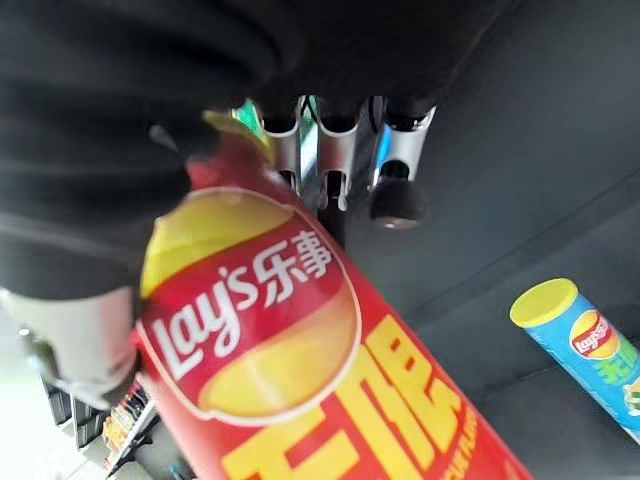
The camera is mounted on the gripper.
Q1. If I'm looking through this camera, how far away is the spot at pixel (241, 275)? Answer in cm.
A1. 7.4 cm

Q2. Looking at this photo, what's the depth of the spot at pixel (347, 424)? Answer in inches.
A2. 2.6 in

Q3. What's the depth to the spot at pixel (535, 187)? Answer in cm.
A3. 39.8 cm

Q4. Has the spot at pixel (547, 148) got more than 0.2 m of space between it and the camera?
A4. yes

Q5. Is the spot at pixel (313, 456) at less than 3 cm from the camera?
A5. no

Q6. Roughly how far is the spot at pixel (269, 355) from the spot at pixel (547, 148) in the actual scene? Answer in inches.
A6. 17.7 in

